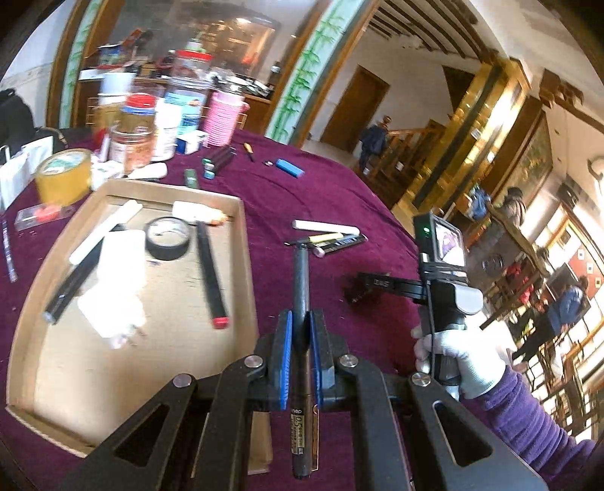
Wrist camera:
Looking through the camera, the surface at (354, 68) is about 140.0 in away.
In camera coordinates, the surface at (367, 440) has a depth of 1.7 in.
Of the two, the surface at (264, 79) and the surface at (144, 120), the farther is the surface at (264, 79).
